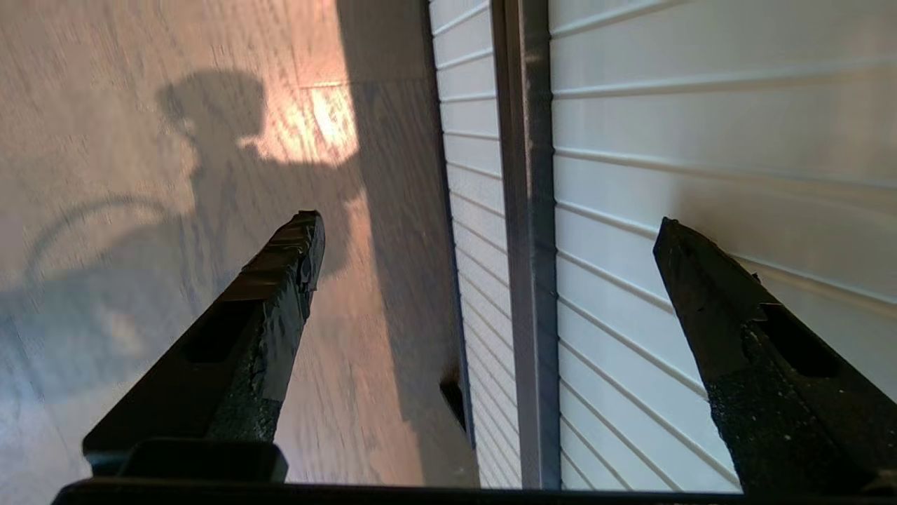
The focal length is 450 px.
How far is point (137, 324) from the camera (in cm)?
41.9
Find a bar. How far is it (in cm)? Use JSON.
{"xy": [529, 211], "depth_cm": 20.0}
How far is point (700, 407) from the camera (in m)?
0.13
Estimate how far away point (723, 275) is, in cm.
9.8
